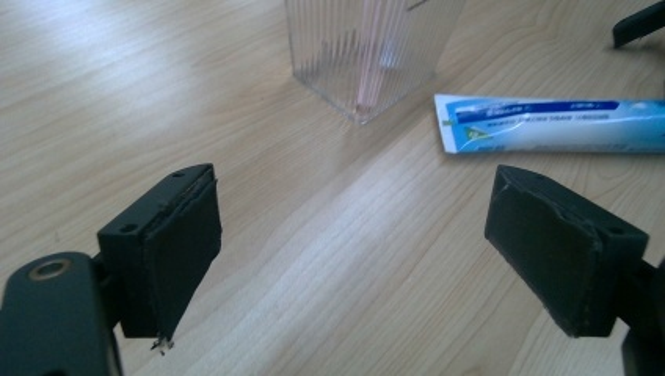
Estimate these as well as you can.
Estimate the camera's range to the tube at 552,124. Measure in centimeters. 23.2 cm
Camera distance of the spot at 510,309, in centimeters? 18.7 cm
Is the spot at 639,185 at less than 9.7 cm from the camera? No
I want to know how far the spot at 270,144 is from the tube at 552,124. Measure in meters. 0.196 m
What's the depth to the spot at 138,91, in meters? 0.261 m
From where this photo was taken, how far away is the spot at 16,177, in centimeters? 21.4 cm
